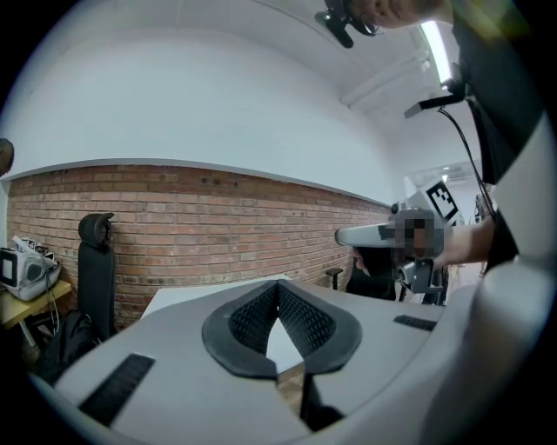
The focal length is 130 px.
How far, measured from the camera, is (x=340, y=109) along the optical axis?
131.6cm

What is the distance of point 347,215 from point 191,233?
1453 mm

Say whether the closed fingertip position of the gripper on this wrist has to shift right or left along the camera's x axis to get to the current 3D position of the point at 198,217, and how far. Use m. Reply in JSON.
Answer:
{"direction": "left", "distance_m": 0.448}

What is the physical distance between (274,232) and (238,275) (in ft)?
1.202

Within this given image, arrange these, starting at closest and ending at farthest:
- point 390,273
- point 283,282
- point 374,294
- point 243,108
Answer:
1. point 283,282
2. point 390,273
3. point 243,108
4. point 374,294

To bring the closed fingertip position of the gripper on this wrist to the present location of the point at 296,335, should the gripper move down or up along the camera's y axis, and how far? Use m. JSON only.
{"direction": "down", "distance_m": 0.031}

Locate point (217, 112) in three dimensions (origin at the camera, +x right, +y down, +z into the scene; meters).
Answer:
(-0.350, -0.624, 0.588)

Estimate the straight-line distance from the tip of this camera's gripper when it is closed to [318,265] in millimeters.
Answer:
1109

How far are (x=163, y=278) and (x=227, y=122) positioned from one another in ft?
3.100

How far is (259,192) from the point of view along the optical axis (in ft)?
2.812

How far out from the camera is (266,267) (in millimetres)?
853

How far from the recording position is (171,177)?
0.590 m

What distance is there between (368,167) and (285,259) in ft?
5.446

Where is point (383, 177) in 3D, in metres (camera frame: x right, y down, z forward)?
(1.799, -0.733, 1.830)

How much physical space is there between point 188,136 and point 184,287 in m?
0.803

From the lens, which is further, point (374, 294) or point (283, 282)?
point (374, 294)

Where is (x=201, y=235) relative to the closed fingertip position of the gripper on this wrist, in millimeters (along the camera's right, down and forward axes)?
(-433, 28, 558)

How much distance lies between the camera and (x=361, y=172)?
4.512ft

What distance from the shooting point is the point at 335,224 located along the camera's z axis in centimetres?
124.8

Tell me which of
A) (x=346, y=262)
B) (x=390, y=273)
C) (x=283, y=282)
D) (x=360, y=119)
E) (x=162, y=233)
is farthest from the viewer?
(x=360, y=119)

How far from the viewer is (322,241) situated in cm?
113.5

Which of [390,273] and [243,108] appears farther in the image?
[243,108]

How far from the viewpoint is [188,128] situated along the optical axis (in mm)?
516

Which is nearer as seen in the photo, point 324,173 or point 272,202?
point 272,202

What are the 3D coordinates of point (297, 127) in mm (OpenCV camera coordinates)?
(149, -725, 887)

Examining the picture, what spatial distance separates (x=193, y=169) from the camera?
65.3cm

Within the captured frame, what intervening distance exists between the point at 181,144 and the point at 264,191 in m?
0.558
